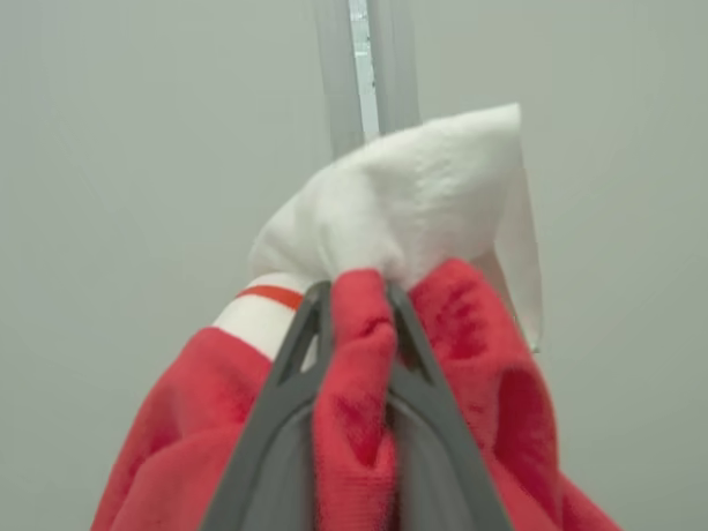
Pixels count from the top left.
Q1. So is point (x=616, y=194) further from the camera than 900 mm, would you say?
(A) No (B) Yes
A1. (A)

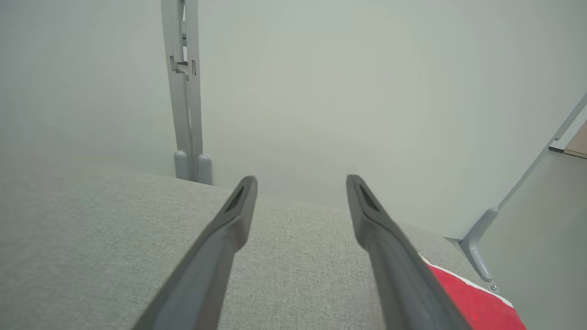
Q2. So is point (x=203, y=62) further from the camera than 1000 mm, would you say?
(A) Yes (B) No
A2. (B)

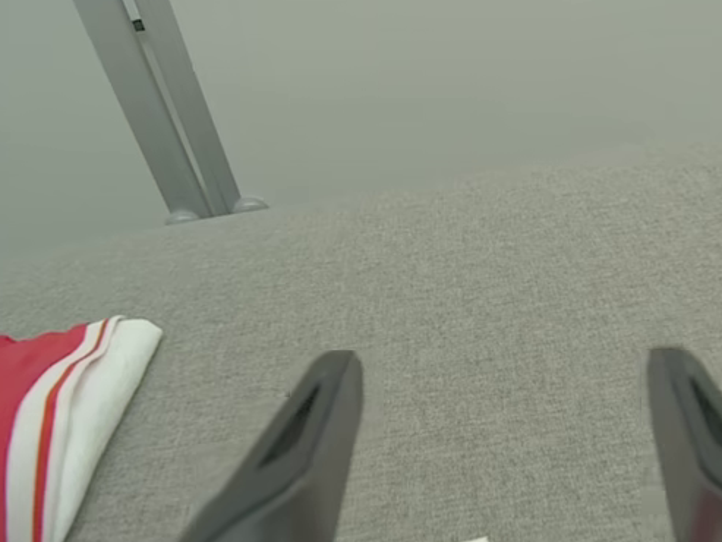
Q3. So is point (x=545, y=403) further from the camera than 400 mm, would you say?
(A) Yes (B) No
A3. (B)

